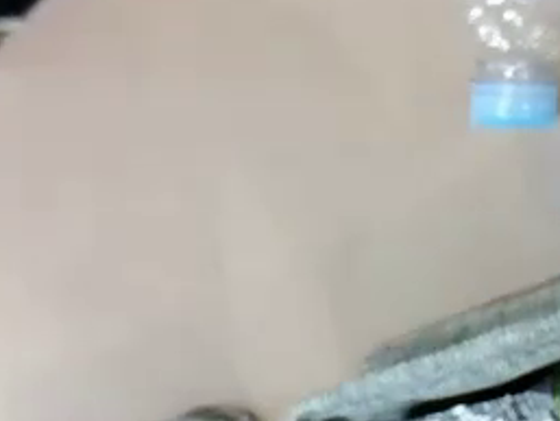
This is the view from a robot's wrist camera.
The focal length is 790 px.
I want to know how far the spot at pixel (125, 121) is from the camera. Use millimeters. 469 mm
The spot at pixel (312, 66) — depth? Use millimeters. 376 mm
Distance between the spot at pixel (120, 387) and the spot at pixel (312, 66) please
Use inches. 10.4 in
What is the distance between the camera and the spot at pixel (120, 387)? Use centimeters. 52.0 cm
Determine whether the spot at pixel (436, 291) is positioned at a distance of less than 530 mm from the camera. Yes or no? yes
